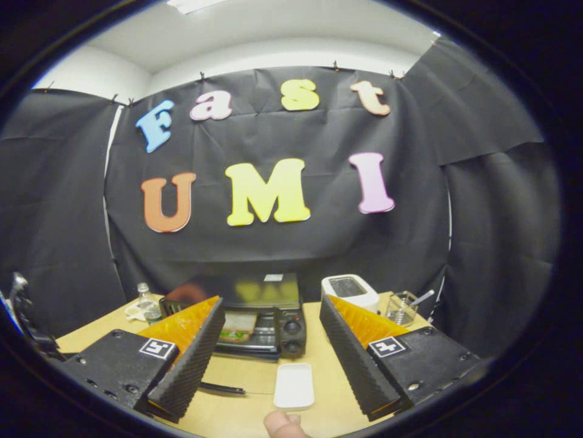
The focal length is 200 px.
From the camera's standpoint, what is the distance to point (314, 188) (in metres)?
0.80

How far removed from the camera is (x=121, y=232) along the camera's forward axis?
0.73 meters

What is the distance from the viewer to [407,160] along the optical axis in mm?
770

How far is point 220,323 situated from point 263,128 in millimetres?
898

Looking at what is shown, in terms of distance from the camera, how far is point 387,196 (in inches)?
30.58

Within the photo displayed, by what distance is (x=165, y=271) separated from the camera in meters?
0.76

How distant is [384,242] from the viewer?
77.3 centimetres

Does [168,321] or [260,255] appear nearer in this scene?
[168,321]

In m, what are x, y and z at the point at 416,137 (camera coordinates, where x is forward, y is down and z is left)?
(0.758, -0.470, -0.662)

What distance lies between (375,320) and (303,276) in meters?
0.71

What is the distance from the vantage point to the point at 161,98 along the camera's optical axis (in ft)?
2.47

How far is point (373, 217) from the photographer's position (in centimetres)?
77.7

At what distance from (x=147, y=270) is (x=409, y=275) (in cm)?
128.5

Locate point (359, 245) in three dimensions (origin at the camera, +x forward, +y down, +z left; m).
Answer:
(0.779, 0.123, -0.291)

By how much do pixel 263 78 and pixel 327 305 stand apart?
1.19 meters

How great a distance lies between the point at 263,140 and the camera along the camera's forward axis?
2.653 feet

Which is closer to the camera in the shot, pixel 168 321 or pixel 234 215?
pixel 168 321

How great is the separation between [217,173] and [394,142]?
0.85 metres

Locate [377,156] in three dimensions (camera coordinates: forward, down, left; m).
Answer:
(0.784, -0.318, -0.400)

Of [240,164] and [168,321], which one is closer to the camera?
[168,321]

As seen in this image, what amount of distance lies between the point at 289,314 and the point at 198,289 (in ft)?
0.81
